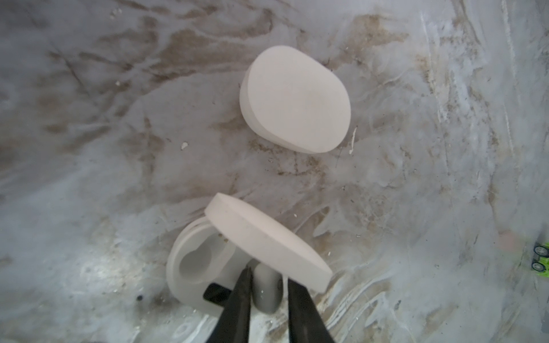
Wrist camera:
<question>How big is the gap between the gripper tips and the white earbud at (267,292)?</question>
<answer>Close to 0.01 meters.</answer>
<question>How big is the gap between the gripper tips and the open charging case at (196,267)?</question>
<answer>Close to 0.03 meters.</answer>
